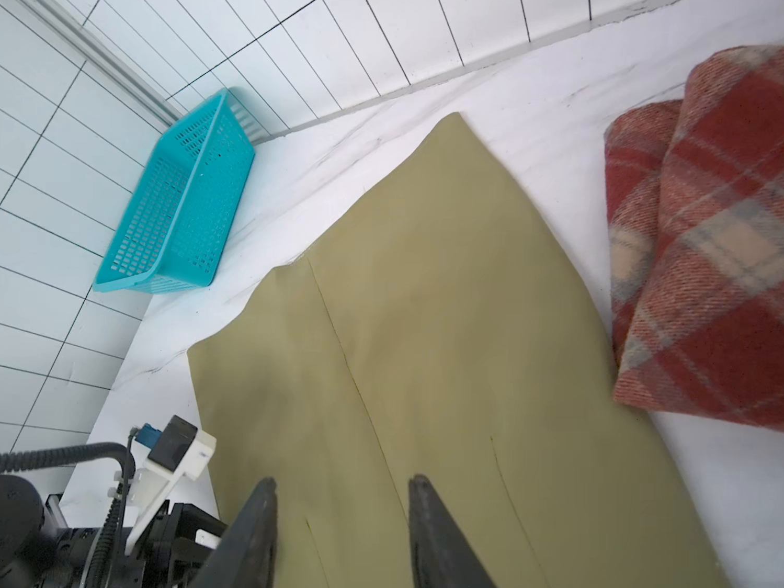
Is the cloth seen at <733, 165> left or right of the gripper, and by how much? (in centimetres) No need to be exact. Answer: Should be 23 cm to the right.
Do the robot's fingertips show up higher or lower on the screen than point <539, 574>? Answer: In the frame, the robot's fingertips appear higher than point <539, 574>.
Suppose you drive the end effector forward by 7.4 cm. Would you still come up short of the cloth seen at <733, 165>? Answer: yes
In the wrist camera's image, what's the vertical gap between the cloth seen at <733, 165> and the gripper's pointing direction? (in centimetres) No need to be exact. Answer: 6 cm up in the tool frame.
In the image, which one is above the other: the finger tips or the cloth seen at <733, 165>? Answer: In the image, the cloth seen at <733, 165> is above the finger tips.
